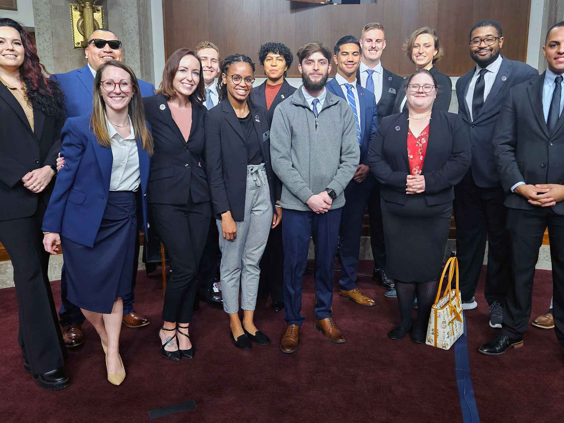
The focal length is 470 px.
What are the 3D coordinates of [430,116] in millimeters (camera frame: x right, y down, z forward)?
(826, -526, 2588)

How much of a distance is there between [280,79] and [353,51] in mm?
537

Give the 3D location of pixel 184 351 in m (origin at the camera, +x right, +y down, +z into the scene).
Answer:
(-0.53, 0.76, 2.60)

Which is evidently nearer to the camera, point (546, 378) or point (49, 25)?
point (546, 378)

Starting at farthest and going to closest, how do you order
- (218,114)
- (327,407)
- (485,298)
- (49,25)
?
(49,25), (485,298), (218,114), (327,407)

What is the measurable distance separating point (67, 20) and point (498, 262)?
17.2 feet

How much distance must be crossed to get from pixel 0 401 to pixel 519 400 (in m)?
2.39

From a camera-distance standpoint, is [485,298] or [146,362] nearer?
[146,362]

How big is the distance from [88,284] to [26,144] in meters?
0.70

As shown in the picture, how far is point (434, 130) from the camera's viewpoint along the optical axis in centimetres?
255

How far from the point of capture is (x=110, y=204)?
87.6 inches

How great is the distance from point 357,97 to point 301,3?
3.69 metres

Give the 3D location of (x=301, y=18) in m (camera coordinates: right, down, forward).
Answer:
(0.26, -2.59, 6.31)

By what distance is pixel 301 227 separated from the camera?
2635mm

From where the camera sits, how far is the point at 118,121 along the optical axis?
220cm

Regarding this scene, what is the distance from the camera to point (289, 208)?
262 cm

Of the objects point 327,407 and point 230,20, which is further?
point 230,20

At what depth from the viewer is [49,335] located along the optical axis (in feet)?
7.56

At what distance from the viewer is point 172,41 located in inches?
246

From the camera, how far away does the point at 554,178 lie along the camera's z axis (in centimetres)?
227

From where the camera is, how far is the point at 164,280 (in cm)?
321

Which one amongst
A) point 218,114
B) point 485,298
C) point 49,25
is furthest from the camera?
point 49,25

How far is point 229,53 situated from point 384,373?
5134mm
